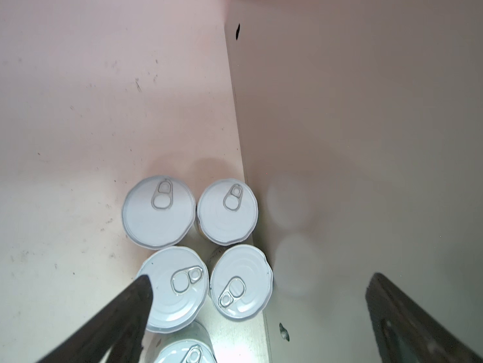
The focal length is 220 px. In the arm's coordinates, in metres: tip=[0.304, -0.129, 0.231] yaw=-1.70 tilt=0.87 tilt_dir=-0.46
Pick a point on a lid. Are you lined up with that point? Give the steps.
Lid: pixel (160, 205)
Going straight down, the gripper lands at: (203, 265)
Offset right in the picture ≈ -0.051 m
Offset up in the picture ≈ 0.060 m
Picture right, in the arm's axes = (cos(yaw), sin(yaw)) = (cos(-1.70), sin(-1.70)) = (-0.129, -0.992)
Picture up, in the arm's axes = (-sin(yaw), cos(yaw)) = (0.992, -0.129)
Move = offset right · picture right + offset up · picture up = -0.051 · (-0.129, -0.992) + 0.060 · (0.992, -0.129) = (0.066, 0.043) m
New position = tip + move = (0.304, -0.129) + (0.066, 0.043) = (0.370, -0.086) m
Length of the move = √(0.066² + 0.043²) = 0.079 m
Lined up (within 0.02 m)? 0.079 ≥ 0.02, so no
